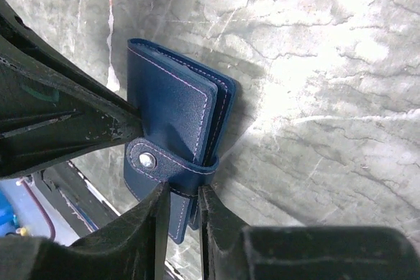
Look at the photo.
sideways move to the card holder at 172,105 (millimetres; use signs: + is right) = -9
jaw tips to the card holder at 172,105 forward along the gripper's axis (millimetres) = 28
